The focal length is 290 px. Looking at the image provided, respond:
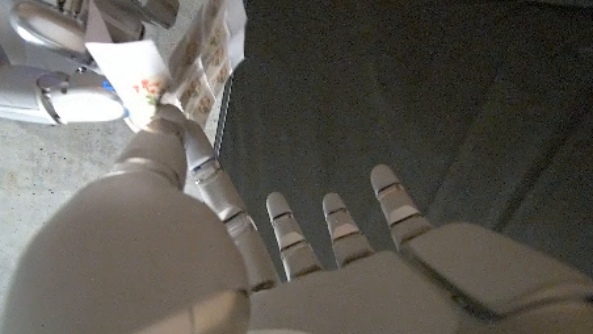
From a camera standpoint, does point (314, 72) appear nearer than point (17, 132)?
Yes

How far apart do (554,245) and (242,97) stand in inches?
27.34

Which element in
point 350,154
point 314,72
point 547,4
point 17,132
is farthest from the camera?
point 17,132

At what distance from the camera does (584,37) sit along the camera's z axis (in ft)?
1.22

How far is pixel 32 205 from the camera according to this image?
2.525 ft

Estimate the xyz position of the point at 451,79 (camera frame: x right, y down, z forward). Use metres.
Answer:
(0.217, -0.110, 0.453)

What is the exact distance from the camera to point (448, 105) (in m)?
0.45

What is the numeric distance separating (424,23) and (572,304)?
506mm

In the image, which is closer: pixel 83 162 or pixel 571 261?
pixel 571 261

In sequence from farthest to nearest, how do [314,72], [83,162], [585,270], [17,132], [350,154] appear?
[83,162]
[17,132]
[314,72]
[350,154]
[585,270]

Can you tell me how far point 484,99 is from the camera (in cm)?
42.5

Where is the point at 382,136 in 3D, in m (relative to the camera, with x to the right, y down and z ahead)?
(0.143, -0.045, 0.520)

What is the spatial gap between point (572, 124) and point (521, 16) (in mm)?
137

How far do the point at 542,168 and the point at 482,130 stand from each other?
78mm

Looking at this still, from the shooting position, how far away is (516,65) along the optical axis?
1.334 feet

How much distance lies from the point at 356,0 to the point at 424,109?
0.767 ft

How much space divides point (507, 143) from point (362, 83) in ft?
0.78

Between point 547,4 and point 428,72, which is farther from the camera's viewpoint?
point 428,72

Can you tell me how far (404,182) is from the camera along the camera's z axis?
0.49 m

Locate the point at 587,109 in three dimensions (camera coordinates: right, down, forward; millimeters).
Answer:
(317, -54, 362)

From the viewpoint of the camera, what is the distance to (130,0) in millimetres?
151

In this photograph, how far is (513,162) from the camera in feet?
1.30

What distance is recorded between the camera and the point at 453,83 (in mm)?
452
